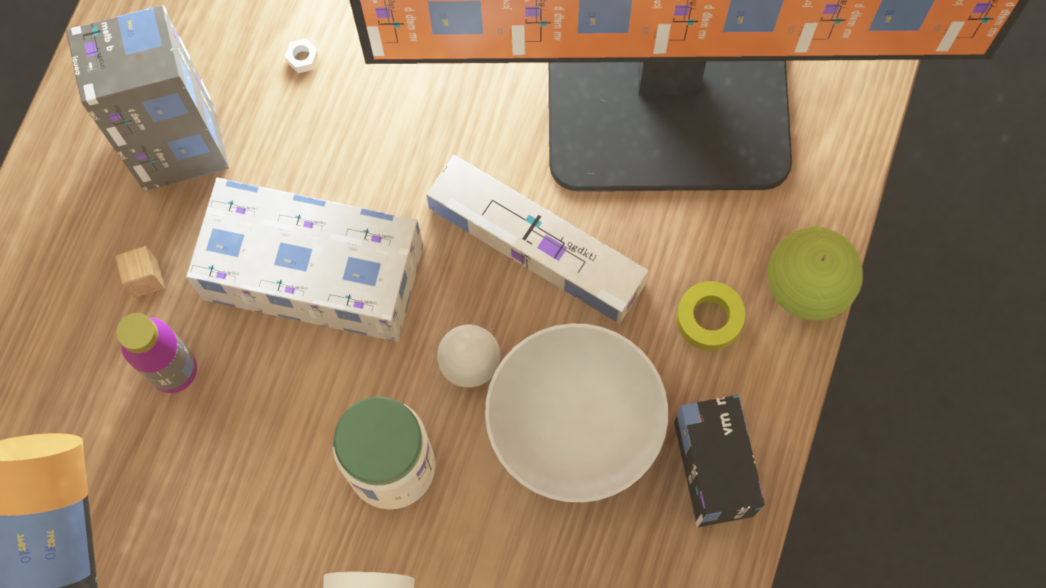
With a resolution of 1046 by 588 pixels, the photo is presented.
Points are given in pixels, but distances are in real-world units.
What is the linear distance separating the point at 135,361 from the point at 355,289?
188 millimetres

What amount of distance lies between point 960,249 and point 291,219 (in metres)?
1.269

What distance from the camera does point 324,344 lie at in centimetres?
129.7

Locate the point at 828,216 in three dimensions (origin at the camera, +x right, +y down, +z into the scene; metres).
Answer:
(0.275, -0.070, 1.327)

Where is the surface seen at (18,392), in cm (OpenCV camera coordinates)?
(-44.1, 8.6, 128.7)

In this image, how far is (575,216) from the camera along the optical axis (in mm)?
1330

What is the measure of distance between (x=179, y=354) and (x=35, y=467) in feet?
0.681

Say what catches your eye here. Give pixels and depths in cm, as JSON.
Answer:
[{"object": "bottle", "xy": [156, 353], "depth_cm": 119.2}, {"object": "box", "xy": [147, 97], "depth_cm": 117.8}]

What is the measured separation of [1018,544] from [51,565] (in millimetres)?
1457

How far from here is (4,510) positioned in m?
1.047

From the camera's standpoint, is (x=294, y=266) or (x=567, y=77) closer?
(x=294, y=266)

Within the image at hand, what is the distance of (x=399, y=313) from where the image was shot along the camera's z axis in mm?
1267

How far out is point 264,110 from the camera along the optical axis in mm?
1363

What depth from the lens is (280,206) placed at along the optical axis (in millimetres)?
1262

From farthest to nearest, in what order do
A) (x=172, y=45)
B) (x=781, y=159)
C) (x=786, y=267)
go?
(x=781, y=159), (x=786, y=267), (x=172, y=45)

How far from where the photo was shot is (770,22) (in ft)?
3.923

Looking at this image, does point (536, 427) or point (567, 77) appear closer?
point (536, 427)

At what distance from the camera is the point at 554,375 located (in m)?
1.279
